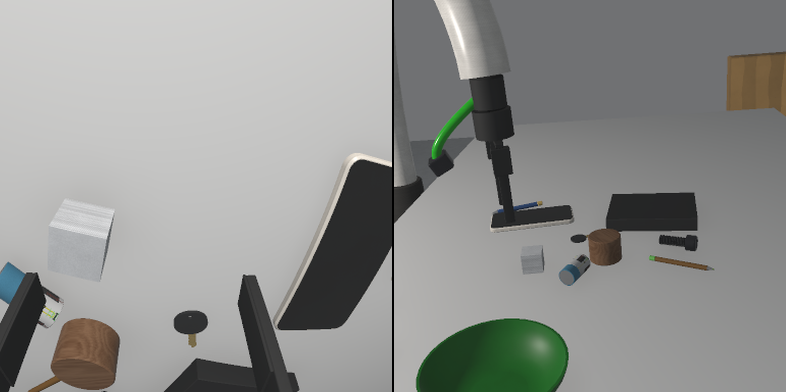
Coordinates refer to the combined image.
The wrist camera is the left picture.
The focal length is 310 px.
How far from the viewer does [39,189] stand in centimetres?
17.0

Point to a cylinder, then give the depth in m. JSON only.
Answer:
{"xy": [86, 355], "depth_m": 0.191}

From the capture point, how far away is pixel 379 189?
7.19 inches

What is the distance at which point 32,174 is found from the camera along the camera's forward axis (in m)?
0.166

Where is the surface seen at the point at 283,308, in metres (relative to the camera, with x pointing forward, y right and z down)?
(0.224, 0.069, 0.086)

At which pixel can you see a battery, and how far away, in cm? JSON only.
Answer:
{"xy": [10, 285], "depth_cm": 17.6}

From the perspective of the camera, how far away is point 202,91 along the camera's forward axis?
0.155m

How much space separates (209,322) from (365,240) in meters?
0.133

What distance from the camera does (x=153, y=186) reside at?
0.579 feet

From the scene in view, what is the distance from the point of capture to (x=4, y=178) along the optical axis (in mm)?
165

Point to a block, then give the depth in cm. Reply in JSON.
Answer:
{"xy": [79, 239], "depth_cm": 15.2}

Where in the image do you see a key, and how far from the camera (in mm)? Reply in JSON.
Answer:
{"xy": [191, 324], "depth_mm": 228}

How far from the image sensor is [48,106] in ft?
0.489

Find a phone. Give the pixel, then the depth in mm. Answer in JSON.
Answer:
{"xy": [348, 242], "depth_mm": 199}

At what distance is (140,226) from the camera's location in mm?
187

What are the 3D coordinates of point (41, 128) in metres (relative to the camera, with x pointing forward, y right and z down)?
(0.154, -0.085, -0.038)
